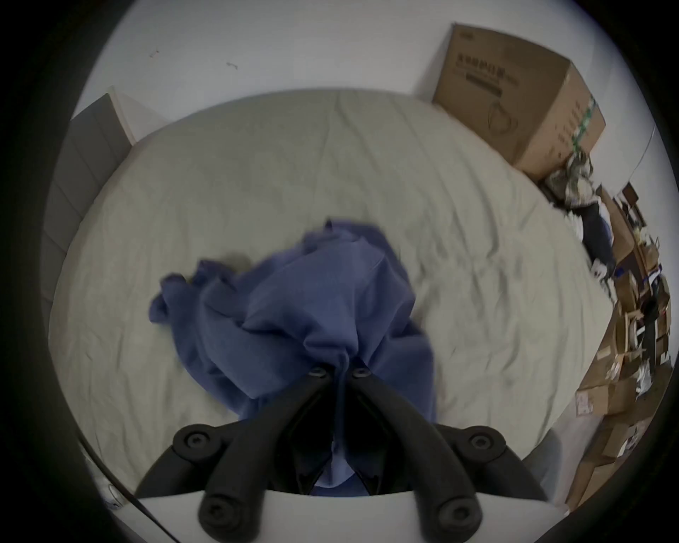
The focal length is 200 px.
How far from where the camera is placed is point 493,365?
170mm

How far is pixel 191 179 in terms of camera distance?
0.898ft

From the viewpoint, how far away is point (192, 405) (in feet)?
0.439

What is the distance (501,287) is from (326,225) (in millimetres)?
250

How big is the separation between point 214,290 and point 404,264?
201mm

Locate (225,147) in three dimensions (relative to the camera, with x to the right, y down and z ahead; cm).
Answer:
(-23.7, -26.1, 32.1)

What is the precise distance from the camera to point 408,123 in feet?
1.388

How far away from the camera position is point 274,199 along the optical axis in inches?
9.94

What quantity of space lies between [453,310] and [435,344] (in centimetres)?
4.6

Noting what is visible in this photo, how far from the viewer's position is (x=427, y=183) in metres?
0.294

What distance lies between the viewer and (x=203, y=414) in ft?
0.434

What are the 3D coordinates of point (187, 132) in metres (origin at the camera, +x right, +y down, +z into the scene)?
(-0.454, -0.417, 0.383)

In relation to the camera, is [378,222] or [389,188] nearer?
[378,222]

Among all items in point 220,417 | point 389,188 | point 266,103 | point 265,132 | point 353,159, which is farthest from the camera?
point 266,103

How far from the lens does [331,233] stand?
21.7cm

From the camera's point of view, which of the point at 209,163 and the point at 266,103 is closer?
the point at 209,163

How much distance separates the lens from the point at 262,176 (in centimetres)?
27.5

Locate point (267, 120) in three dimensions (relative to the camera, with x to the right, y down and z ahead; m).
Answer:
(-0.179, -0.376, 0.383)

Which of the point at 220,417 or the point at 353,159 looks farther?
the point at 353,159

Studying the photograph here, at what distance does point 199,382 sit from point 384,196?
1.025 ft

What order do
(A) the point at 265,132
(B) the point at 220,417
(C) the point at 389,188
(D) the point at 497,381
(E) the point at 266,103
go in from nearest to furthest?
(B) the point at 220,417 < (D) the point at 497,381 < (C) the point at 389,188 < (A) the point at 265,132 < (E) the point at 266,103

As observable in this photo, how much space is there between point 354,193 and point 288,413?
0.870 feet

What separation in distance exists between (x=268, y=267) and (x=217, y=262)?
7.4 centimetres
